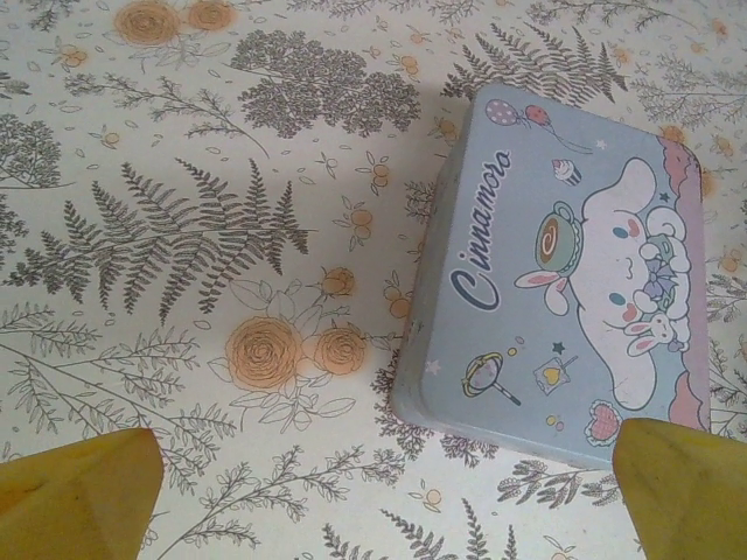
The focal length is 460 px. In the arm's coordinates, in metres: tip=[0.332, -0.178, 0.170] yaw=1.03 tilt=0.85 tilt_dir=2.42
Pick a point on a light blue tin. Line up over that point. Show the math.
Light blue tin: pixel (560, 280)
Where the gripper would land: (326, 457)
Error right in the picture ≈ 0.097 m
Error up in the picture ≈ 0.072 m
Picture right, in the arm's axes = (cos(yaw), sin(yaw)) = (cos(1.03), sin(1.03)) = (0.515, 0.857)
Picture up, in the arm's axes = (-sin(yaw), cos(yaw)) = (-0.857, 0.515)
Move = error right × picture right + error up × picture up = 0.097 × (0.515, 0.857) + 0.072 × (-0.857, 0.515) = (-0.012, 0.120) m
Goal = tip + move = (0.332, -0.178) + (-0.012, 0.120) = (0.320, -0.058) m
Length of the move = √((-0.012)² + 0.120²) = 0.121 m
Already lined up (within 0.02 m)? 0.121 ≥ 0.02, so no
